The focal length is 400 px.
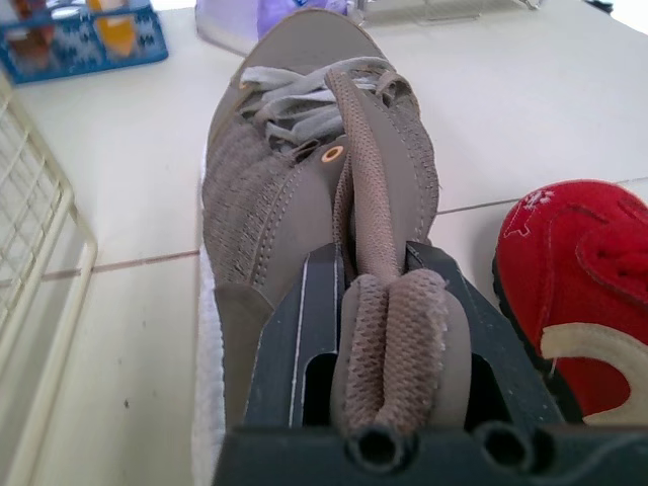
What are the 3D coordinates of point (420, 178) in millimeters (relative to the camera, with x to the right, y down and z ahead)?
(26, -18, 111)

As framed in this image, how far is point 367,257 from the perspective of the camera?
0.087 meters

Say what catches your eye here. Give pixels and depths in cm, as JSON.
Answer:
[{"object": "large grey-brown shoe", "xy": [304, 193], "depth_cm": 10.6}]

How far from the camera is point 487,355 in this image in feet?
0.200

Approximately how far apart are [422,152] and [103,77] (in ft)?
1.238

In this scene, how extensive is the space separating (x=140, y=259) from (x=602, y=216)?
0.239m

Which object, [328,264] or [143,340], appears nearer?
[328,264]

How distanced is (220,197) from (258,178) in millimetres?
16

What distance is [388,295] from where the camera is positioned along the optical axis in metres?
0.068

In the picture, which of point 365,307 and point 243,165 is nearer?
point 365,307

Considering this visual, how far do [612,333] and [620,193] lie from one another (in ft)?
0.273

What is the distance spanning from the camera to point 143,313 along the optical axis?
200mm

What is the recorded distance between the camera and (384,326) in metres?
0.065

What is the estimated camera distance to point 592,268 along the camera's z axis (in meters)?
0.162

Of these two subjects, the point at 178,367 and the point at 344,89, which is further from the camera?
the point at 178,367

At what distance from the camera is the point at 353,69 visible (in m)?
0.146

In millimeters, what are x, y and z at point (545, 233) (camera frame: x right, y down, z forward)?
(101, -4, 183)

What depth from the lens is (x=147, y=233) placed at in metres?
0.237
